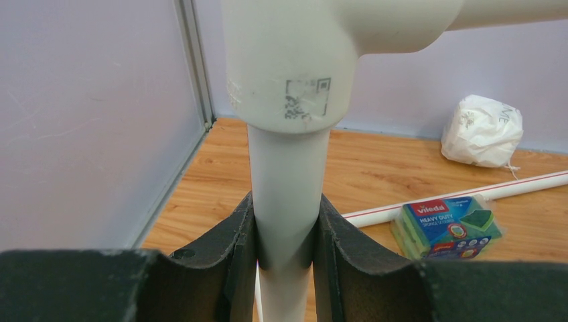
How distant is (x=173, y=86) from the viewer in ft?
1.853

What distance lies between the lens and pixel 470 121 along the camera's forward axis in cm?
51.5

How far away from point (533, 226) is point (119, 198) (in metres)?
0.670

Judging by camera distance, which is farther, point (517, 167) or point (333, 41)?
point (517, 167)

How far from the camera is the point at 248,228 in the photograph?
9.9 centimetres

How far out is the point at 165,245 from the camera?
0.435 meters

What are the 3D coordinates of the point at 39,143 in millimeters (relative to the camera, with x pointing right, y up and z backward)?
(-275, 23, -315)

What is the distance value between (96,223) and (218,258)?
430mm

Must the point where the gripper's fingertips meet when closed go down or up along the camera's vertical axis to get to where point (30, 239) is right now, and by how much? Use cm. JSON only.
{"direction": "down", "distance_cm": 6.6}

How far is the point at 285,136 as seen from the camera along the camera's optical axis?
0.241 feet

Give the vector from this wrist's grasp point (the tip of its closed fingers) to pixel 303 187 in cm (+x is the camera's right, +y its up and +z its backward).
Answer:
(0.6, 1.0, 6.0)

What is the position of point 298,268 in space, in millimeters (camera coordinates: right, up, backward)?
(4, -43, -120)

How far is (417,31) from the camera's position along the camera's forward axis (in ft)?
0.198

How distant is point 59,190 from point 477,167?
69.2cm

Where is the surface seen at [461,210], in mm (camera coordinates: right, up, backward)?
(245, -67, -410)

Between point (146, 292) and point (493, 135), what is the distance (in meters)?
0.606

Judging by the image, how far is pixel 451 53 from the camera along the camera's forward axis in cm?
54.5

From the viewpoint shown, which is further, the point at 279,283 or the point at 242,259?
the point at 279,283

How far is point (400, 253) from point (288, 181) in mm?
401

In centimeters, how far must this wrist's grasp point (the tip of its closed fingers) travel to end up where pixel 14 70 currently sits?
32.0

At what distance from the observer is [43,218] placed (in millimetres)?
329

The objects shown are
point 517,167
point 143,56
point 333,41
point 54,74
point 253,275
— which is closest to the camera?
point 333,41

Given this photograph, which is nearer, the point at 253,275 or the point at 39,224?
the point at 253,275

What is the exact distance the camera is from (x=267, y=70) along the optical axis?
0.062 meters

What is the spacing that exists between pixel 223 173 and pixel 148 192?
0.137 meters

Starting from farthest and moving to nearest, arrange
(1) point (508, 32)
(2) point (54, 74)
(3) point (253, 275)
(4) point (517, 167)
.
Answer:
(4) point (517, 167) > (1) point (508, 32) > (2) point (54, 74) > (3) point (253, 275)

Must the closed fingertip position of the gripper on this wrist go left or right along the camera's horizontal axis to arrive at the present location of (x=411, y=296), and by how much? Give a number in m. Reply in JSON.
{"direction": "right", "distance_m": 0.018}
